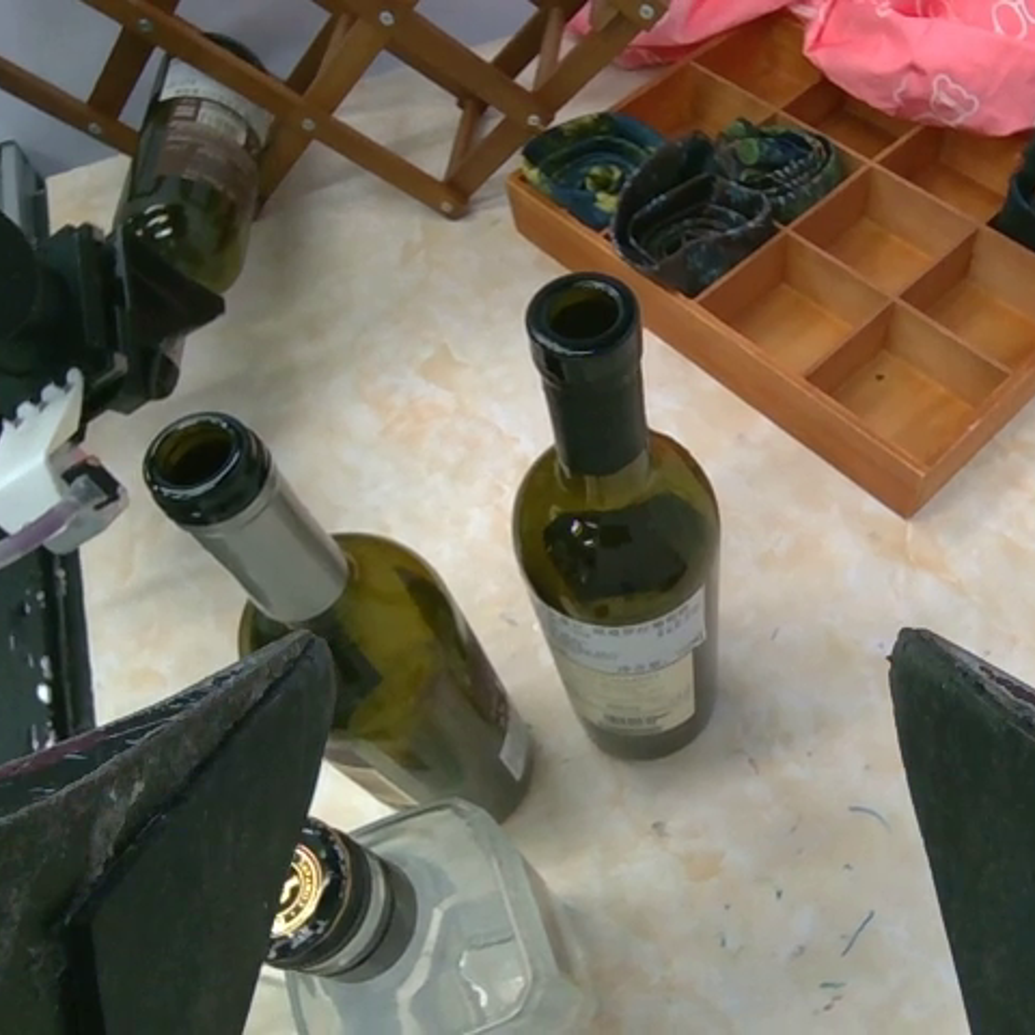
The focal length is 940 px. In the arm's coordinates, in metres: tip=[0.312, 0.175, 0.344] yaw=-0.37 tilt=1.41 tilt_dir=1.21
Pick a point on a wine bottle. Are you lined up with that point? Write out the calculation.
Wine bottle: pixel (613, 497)
Spot straight below the gripper: (648, 935)
Offset right in the picture ~ -0.008 m
Offset up in the picture ~ 0.100 m
Picture right, in the arm's axes = (cos(yaw), sin(yaw)) = (cos(-0.37), sin(-0.37)) = (0.932, -0.362)
Picture up, in the arm's axes = (-sin(yaw), cos(yaw)) = (0.362, 0.932)
Move = offset right * picture right + offset up * picture up = -0.008 * (0.932, -0.362) + 0.100 * (0.362, 0.932) = (0.029, 0.096) m
Target = tip + move = (0.312, 0.175) + (0.029, 0.096) = (0.341, 0.271) m
Length of the move = sqrt(0.029**2 + 0.096**2) = 0.100 m
Lined up (within 0.02 m)? 0.100 >= 0.02, so no
